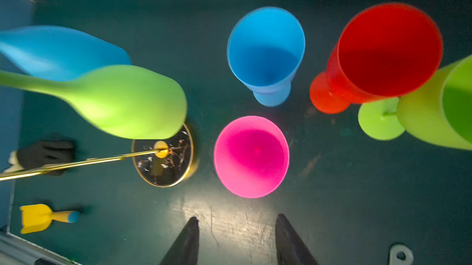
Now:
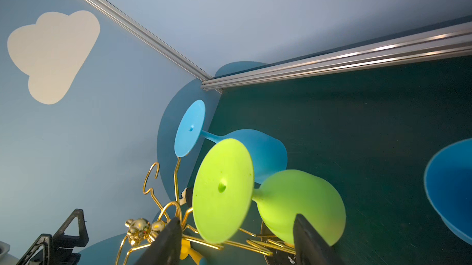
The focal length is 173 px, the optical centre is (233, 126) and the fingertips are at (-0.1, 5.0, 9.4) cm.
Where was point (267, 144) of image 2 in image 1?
[95, 45]
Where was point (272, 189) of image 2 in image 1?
[86, 81]
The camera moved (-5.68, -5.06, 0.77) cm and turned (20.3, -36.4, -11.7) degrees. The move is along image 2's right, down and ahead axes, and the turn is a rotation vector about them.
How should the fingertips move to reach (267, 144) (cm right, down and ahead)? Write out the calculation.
In image 1: (95, 45)
Lens distortion: small, but non-square pixels can throw off triangulation
Depth by eye ≈ 28.9 cm
Right of the camera = (x − centre x) × depth / focal length = (267 − 233) × 28.9 / 173 = 5.7 cm
Down from the camera = (y − centre y) × depth / focal length = (144 − 126) × 28.9 / 173 = 3.0 cm
Offset = (right, down, depth) − fingertips = (5.7, 3.0, 28.9) − (-0.1, 5.0, 9.4) = (5.8, -2.0, 19.5) cm
Is that point where the fingertips would close? no
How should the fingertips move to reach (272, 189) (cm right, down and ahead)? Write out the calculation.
In image 1: (86, 81)
Lens distortion: small, but non-square pixels can throw off triangulation
Depth by eye ≈ 17.9 cm
Right of the camera ≈ 4.1 cm
Down from the camera ≈ 6.1 cm
Offset = (right, down, depth) − fingertips = (4.1, 6.1, 17.9) − (-0.1, 5.0, 9.4) = (4.2, 1.1, 8.5) cm
Is that point where the fingertips would close? no
